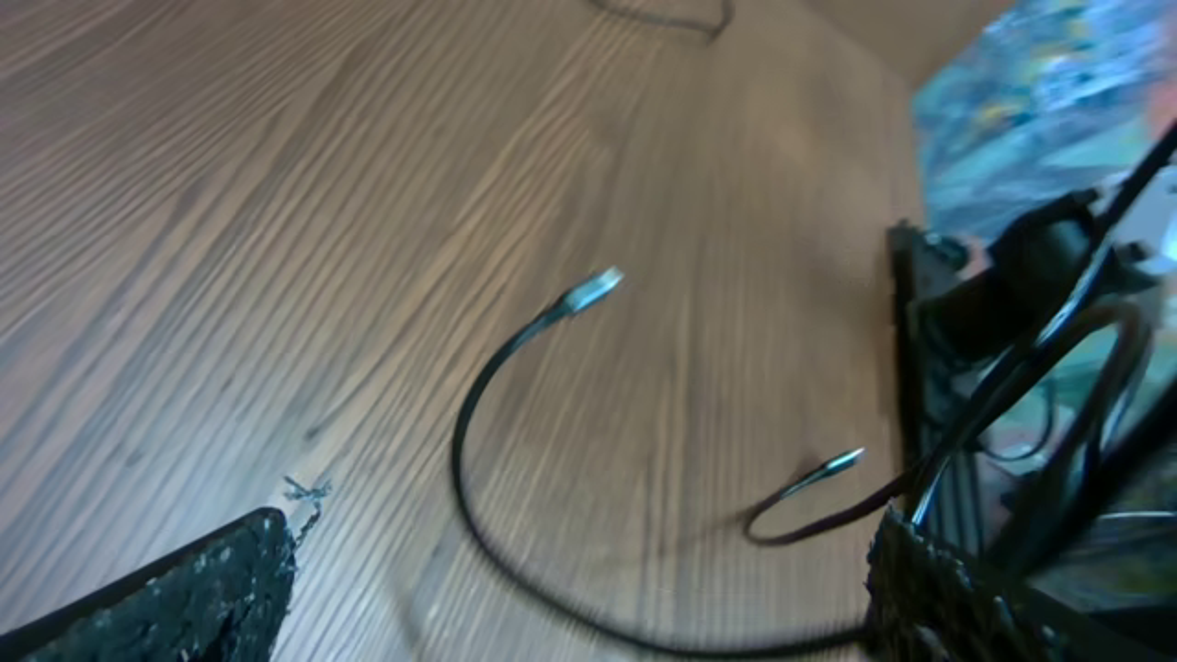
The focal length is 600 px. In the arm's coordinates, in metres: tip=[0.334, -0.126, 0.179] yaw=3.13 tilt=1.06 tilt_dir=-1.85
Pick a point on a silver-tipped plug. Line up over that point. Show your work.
Silver-tipped plug: at (611, 276)
Where the gripper would land: (387, 630)
Error right in the picture ~ 0.109 m
Error up in the picture ~ 0.220 m
Picture right, in the arm's axes = (cos(yaw), sin(yaw)) = (cos(3.13), sin(3.13)) = (-1.000, 0.012)
Picture up, in the arm's axes = (-sin(yaw), cos(yaw)) = (-0.012, -1.000)
Move = error right * picture right + error up * picture up = 0.109 * (-1.000, 0.012) + 0.220 * (-0.012, -1.000) = (-0.112, -0.219) m
New position = tip + move = (0.334, -0.126) + (-0.112, -0.219) = (0.222, -0.345) m
Distance to move = sqrt((-0.112)**2 + (-0.219)**2) = 0.246 m
Lined up before moving (within 0.02 m)? 0.246 >= 0.02, so no
